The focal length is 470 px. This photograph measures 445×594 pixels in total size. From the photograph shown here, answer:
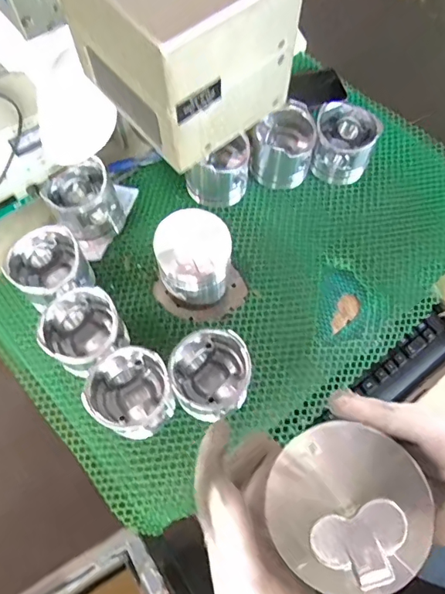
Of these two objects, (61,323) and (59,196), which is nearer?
(61,323)

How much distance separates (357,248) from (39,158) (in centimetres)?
46.1

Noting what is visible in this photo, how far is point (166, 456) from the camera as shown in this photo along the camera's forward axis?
55.6cm

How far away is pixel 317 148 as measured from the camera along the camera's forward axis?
2.230ft

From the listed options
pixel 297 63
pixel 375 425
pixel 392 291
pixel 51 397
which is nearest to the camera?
pixel 375 425

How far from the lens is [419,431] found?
30.6cm

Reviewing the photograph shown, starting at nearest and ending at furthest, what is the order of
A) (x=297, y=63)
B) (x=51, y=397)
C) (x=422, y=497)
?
(x=422, y=497), (x=51, y=397), (x=297, y=63)

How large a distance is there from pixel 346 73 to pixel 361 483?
257.9 cm

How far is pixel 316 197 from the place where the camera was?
0.713 m

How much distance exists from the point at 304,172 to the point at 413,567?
0.572 meters

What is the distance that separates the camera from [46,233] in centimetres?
59.6

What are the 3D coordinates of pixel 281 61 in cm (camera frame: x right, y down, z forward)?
(3.7, -14.6, 29.3)

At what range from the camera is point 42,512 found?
137.0 centimetres

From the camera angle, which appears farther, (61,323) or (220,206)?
(220,206)

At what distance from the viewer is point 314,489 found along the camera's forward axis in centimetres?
26.9

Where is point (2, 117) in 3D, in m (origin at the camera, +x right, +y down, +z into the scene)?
(-0.276, -0.225, 0.593)

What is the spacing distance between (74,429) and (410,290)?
48.0cm

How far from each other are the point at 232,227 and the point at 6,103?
32.8 centimetres

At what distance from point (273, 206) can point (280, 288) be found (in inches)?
5.36

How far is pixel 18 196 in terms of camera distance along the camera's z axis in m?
0.676

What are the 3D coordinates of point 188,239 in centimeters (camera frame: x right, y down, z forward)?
(-3.9, -6.6, 53.9)

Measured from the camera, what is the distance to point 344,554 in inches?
10.13

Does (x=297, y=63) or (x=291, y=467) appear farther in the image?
(x=297, y=63)
